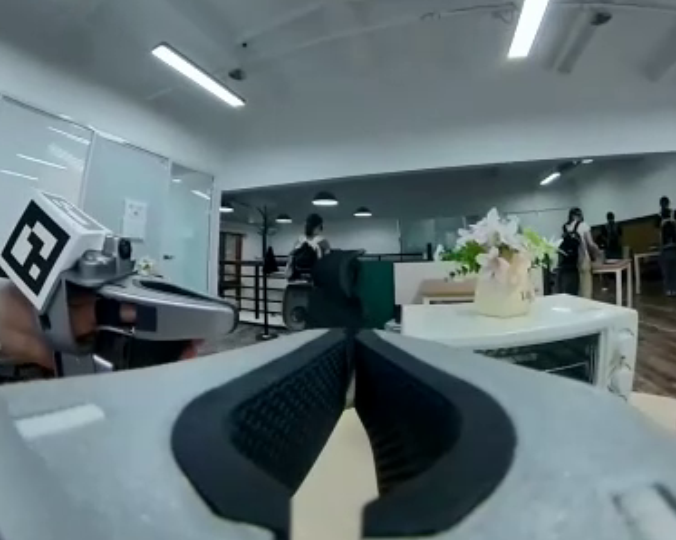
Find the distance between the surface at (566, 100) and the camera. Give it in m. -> 2.399 m.
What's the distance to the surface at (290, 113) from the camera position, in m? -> 3.466 m.
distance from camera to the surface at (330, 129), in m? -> 3.344 m.
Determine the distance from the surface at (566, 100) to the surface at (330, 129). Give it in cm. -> 325.1 cm.
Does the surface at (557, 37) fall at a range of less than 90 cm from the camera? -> No.
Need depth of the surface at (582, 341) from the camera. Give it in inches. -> 15.7 in.
